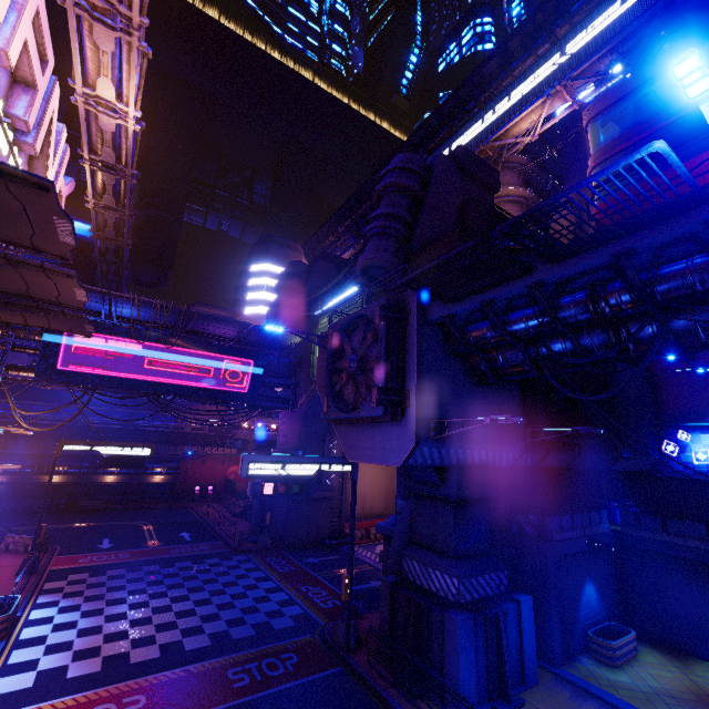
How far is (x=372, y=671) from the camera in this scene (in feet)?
41.5

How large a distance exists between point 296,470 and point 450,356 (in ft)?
25.3

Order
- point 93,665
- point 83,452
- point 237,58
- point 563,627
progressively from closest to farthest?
point 93,665, point 563,627, point 83,452, point 237,58

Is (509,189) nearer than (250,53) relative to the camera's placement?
Yes

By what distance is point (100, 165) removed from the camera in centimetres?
2258

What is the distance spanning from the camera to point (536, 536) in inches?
607

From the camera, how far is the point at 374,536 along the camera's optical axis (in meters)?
31.4

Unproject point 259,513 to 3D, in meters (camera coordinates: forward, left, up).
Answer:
(30.61, 8.18, -13.73)

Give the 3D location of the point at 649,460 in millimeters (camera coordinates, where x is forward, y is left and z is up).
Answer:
(20828, -17346, -6216)

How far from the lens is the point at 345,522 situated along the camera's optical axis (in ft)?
103

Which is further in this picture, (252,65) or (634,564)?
(252,65)

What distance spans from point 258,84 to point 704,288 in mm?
83391

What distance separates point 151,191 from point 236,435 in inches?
1911

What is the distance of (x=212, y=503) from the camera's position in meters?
44.2

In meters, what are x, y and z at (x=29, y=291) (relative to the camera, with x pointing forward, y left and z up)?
(13.16, 12.07, 2.32)

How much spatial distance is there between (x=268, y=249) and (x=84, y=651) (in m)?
54.0

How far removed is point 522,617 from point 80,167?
91053 millimetres

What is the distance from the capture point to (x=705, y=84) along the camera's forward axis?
4.70m

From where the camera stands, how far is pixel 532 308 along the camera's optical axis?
974cm

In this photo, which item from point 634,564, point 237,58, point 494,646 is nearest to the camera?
point 494,646

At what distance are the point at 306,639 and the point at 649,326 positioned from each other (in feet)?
55.3

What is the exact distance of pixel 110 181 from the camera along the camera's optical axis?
23.2 meters

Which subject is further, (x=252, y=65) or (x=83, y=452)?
(x=252, y=65)
